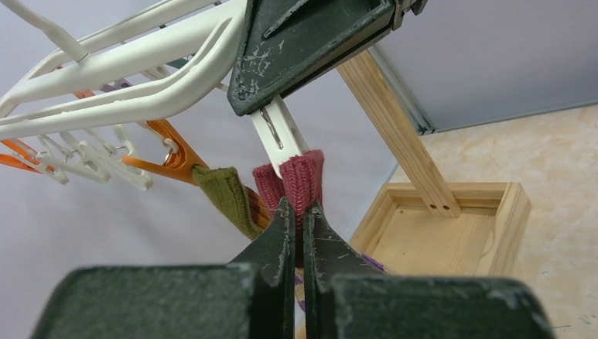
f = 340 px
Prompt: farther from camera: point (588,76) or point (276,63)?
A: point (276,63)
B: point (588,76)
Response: B

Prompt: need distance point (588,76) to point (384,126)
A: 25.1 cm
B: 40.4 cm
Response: B

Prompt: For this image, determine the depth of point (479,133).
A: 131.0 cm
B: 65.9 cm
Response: B

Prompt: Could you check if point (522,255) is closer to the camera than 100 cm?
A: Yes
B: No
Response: A

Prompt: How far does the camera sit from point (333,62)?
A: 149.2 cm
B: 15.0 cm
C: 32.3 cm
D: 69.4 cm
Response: B

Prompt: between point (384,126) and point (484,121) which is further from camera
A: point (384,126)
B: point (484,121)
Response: B

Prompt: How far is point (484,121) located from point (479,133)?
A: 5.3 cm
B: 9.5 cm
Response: B

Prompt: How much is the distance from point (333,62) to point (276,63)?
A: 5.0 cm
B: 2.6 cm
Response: B

